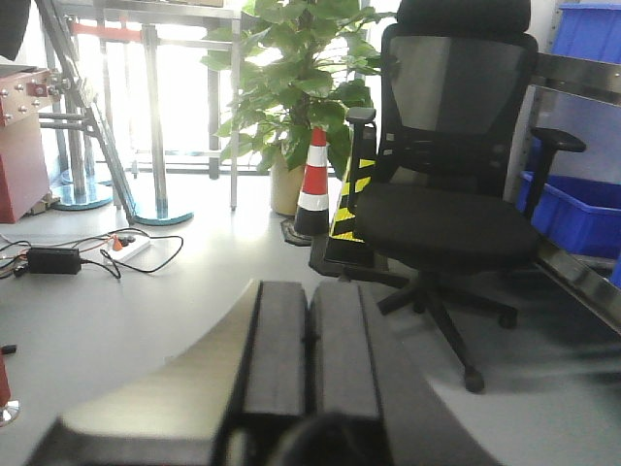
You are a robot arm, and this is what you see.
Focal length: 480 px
Question: Which would the camera see as farther away: the white power strip at (131, 244) or pixel (600, 412)?
Answer: the white power strip at (131, 244)

Question: distance camera pixel (467, 198)
Answer: 150 cm

Question: Estimate how far from the lens pixel (38, 393) is.
Answer: 123 cm

Question: Pick the farther one: pixel (465, 17) or pixel (307, 160).
Answer: pixel (307, 160)

Question: Please tell me the depth of pixel (417, 89) as seen from the camera.
Answer: 157 cm

Question: Range to pixel (499, 354)?
Answer: 148 cm

Question: What is the direct line distance between the white power strip at (131, 244) and pixel (467, 198)?
Answer: 132 cm

Question: Estimate, in the real 3D scene, the distance from pixel (600, 412) to pixel (307, 160).
Answer: 137 cm

